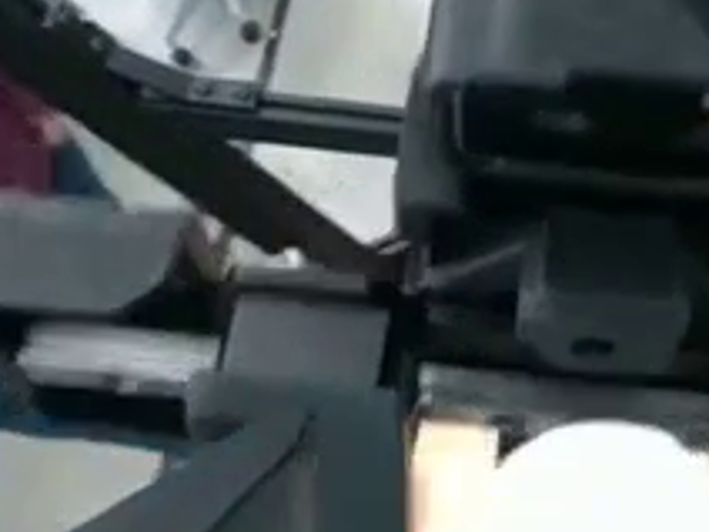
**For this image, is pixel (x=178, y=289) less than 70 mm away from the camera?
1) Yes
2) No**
2) No

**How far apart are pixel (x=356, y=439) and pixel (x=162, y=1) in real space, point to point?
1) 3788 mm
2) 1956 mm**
1) 3788 mm

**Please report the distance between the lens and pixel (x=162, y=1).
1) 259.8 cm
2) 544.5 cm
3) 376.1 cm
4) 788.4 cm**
3) 376.1 cm

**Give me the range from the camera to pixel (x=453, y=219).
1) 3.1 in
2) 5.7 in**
2) 5.7 in

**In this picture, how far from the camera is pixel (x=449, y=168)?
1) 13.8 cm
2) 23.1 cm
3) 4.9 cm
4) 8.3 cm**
1) 13.8 cm

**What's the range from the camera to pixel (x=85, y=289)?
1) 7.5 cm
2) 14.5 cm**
2) 14.5 cm

